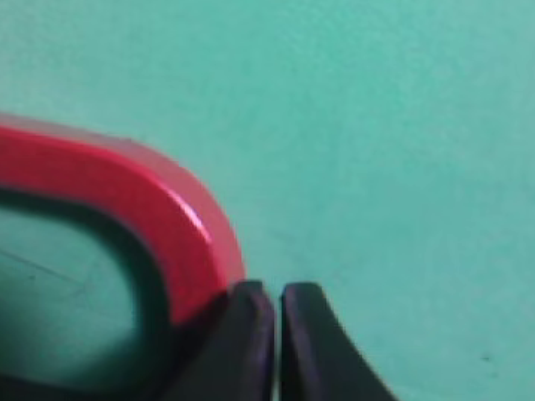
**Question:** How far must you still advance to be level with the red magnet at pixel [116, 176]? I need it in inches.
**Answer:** 0.5 inches

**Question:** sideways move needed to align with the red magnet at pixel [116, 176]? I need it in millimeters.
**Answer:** Left: 26 millimeters

